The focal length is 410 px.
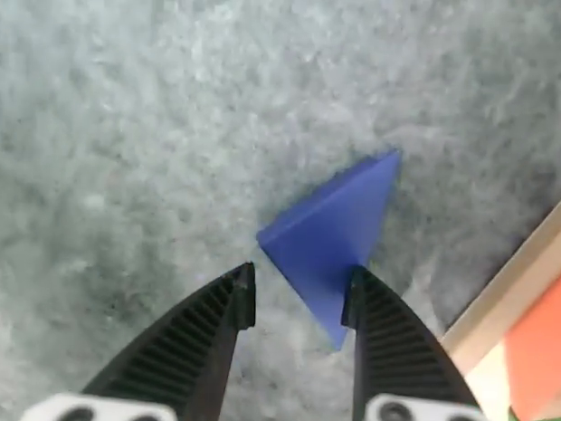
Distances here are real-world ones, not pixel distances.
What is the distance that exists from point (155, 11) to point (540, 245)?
0.411ft

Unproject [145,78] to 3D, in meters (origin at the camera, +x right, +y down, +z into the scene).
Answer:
(-0.038, -0.038, 0.117)

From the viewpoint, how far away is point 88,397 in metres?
0.074

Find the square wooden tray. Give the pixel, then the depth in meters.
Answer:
(513, 283), 0.117 meters

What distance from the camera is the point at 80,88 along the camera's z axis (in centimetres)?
11.9

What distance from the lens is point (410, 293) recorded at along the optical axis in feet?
0.423

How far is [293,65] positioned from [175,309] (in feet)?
0.234

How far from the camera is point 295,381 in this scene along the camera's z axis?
142 mm

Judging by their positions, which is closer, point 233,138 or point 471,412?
point 471,412

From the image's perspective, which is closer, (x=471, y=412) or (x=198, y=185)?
(x=471, y=412)

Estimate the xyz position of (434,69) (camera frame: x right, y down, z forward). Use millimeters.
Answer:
(41, -38, 110)

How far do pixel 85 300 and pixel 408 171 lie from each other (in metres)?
0.114

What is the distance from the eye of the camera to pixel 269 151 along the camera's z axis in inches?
4.73

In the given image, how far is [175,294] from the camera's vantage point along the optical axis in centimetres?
13.7

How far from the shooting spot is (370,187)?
0.113 metres

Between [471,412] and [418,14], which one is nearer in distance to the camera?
[471,412]

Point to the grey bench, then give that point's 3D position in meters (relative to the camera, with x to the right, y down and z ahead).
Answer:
(125, 103), at (-0.045, -0.031, 0.120)

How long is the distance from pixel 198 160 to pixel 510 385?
0.399 feet

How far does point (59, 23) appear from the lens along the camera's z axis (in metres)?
0.114
